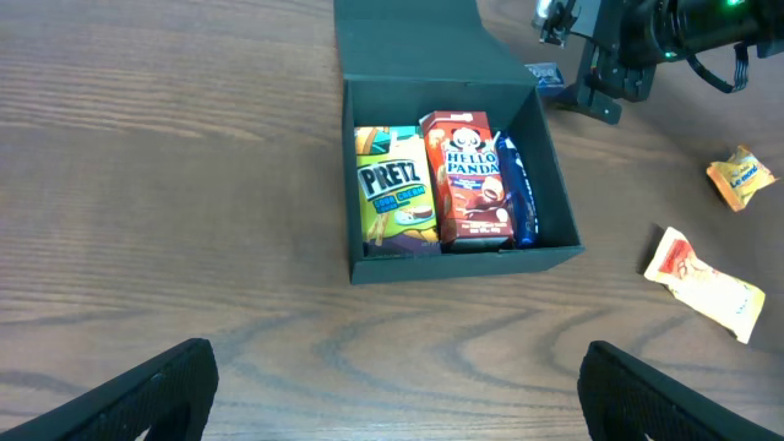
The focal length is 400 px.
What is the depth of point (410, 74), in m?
0.391
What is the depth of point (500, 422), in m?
0.357
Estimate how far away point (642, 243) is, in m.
0.449
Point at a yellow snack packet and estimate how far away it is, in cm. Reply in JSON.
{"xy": [723, 298], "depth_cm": 41.2}
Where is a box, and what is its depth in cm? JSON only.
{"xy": [425, 63], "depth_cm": 41.3}
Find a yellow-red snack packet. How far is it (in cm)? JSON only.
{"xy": [739, 175], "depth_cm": 47.2}
